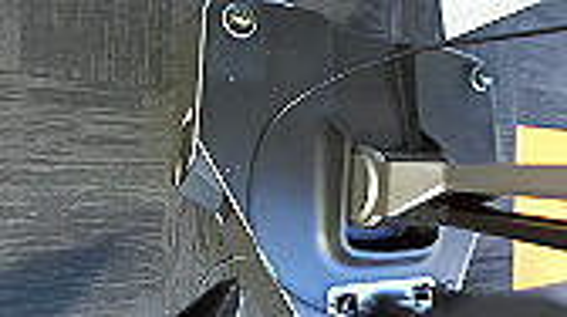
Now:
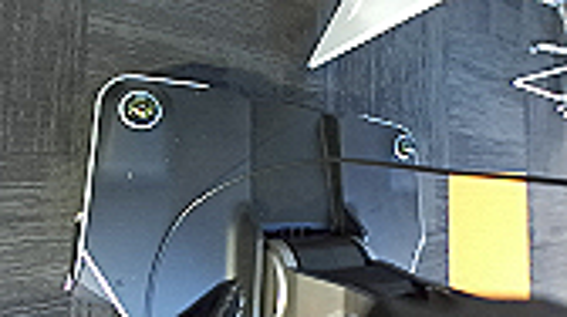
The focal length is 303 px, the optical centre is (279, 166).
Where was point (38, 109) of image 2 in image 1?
[135, 46]
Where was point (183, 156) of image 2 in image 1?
[276, 67]
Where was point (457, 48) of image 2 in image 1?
out of view
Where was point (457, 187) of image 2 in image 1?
[525, 141]
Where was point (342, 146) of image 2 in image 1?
[418, 74]
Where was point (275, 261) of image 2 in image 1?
[365, 159]
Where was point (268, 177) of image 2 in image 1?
[347, 97]
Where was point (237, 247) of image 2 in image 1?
[325, 152]
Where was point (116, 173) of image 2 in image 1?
[220, 77]
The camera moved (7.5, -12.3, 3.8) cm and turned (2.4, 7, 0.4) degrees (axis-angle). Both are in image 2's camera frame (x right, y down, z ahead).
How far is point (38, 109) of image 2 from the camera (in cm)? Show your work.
Match in image 1: (135, 46)
Lens distortion: small
Corrected for the turn = (135, 46) rotated by (-2.4, -7, -0.4) degrees = (89, 54)
Parallax in y = 54 − 109 = -55 px
Pixels from centre = 54 − 166 = -112 px
Depth = (focal length × move down − pixels from centre × move ahead) ÷ parallax = (303 × (-12.3) − (-112) × 3.8) ÷ (-55) = (-3726.9 − (-425.6)) ÷ (-55) = -3301.3 ÷ (-55) = 60.0 cm
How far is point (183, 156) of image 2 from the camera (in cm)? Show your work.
Match in image 1: (276, 67)
Lens distortion: small
Corrected for the turn = (276, 67) rotated by (-2.4, -7, -0.4) degrees = (238, 80)
Parallax in y = 80 − 156 = -76 px
Pixels from centre = 80 − 166 = -86 px
Depth = (focal length × move down − pixels from centre × move ahead) ÷ parallax = (303 × (-12.3) − (-86) × 3.8) ÷ (-76) = (-3726.9 − (-326.8)) ÷ (-76) = -3400.1 ÷ (-76) = 44.7 cm
